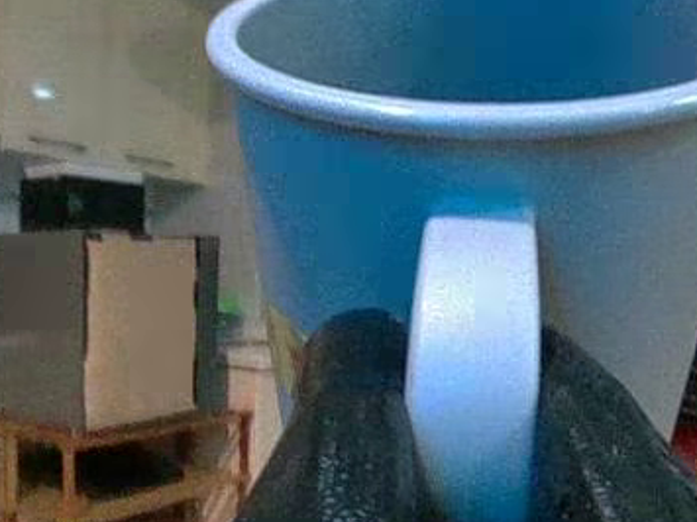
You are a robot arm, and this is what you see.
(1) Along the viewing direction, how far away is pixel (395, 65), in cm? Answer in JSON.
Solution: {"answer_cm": 14.6}
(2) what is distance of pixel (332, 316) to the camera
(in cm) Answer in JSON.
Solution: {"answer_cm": 9.7}
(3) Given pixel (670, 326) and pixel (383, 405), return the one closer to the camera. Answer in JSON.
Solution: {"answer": "pixel (383, 405)"}
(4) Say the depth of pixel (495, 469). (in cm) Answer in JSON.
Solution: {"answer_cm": 7.0}
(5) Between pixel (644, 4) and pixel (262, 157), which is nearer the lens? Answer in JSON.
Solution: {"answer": "pixel (262, 157)"}
